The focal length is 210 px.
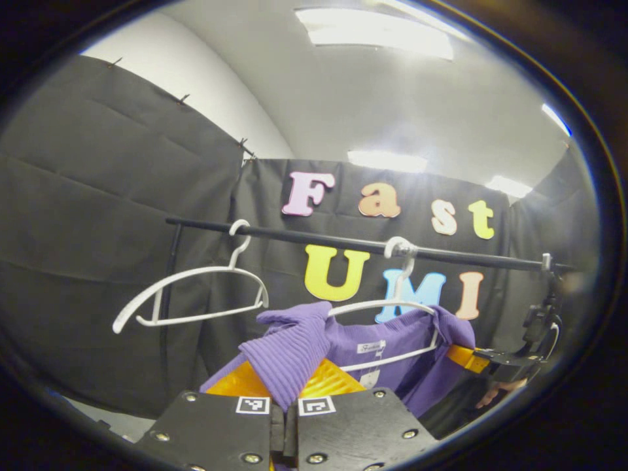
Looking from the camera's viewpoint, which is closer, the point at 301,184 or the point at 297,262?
the point at 297,262

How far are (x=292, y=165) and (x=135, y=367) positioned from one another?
1.793 m

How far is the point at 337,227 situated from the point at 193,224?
3.079 feet

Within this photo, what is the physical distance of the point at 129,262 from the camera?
2.092 feet

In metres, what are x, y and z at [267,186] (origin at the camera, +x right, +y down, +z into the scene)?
(-0.321, -0.398, 1.407)

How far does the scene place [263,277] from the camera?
1.111 meters

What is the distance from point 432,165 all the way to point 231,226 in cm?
385.3

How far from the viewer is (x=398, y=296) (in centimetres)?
26.6

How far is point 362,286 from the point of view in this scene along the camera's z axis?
1.069 metres

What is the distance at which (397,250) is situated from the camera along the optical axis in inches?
10.87

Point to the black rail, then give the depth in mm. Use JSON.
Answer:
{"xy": [332, 241], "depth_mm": 314}

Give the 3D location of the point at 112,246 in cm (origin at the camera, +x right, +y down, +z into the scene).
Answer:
(-82.1, 5.1, 56.3)

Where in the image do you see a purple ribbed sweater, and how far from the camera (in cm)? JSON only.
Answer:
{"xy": [384, 351], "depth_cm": 27.6}

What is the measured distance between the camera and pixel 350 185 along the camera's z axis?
134.8cm

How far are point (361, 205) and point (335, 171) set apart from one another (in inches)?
14.06

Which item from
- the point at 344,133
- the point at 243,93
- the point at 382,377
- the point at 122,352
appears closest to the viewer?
the point at 382,377

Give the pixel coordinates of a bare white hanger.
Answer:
(194, 294)

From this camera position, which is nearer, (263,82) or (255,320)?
(255,320)

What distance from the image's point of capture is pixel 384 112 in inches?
93.80

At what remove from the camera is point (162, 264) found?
814 millimetres
